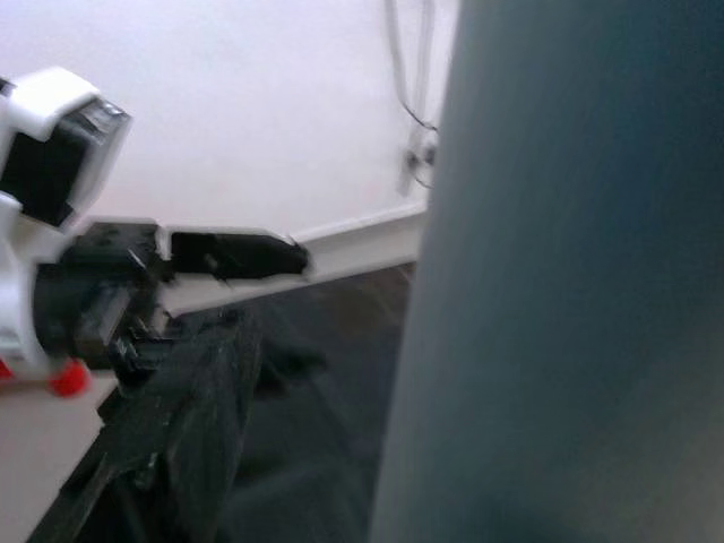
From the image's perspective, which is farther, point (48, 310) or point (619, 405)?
point (48, 310)

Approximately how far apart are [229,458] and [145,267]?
0.123 m

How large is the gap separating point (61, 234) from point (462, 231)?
0.164m

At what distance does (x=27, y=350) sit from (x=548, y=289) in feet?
0.576

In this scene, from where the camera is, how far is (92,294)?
168mm

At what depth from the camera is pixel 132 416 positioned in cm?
6.7

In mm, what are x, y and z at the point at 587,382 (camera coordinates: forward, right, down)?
(63, 31, 16)

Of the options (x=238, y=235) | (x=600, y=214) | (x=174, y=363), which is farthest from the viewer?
(x=238, y=235)

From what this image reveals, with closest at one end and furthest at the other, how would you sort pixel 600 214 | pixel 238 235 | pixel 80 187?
1. pixel 600 214
2. pixel 80 187
3. pixel 238 235

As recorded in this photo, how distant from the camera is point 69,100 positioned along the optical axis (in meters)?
0.148

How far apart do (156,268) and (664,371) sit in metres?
0.188

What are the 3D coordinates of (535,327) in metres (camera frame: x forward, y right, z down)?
(0.063, 0.023, 0.008)

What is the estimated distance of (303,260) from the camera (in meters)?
0.235

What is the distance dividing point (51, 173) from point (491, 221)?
0.145 meters

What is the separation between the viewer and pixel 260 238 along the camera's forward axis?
234 millimetres

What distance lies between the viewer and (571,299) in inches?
2.35

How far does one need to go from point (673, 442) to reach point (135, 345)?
0.530ft

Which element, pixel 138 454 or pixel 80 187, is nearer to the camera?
pixel 138 454

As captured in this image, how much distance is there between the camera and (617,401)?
6.3cm

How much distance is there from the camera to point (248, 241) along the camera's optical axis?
0.758ft

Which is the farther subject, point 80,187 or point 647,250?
point 80,187

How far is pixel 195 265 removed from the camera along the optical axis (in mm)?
229

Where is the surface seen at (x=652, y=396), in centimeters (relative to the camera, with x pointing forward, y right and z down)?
(6.2, 3.9, 1.7)
